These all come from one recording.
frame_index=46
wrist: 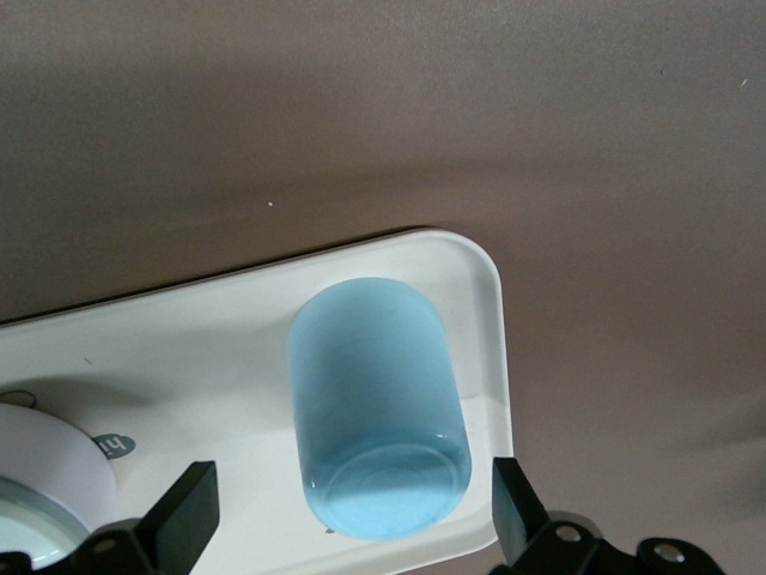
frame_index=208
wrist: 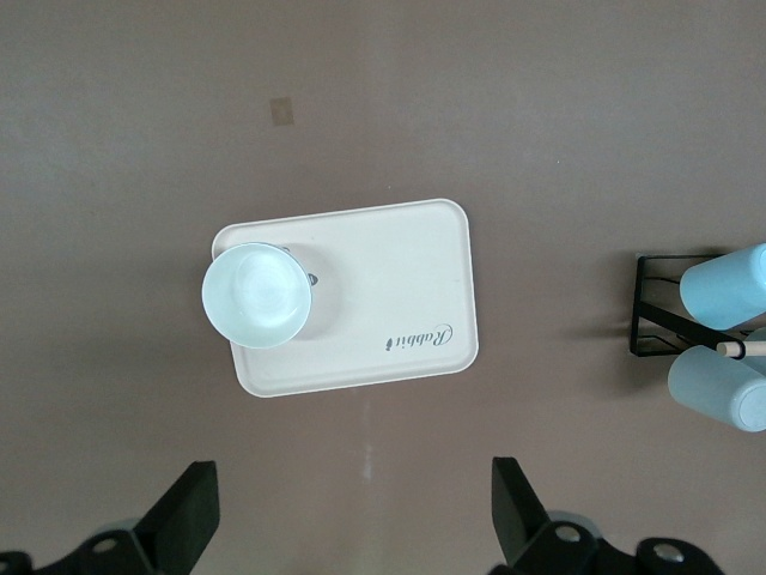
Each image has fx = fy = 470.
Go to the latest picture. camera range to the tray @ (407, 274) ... 22.5 inches
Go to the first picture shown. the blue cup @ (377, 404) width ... 2.4 inches
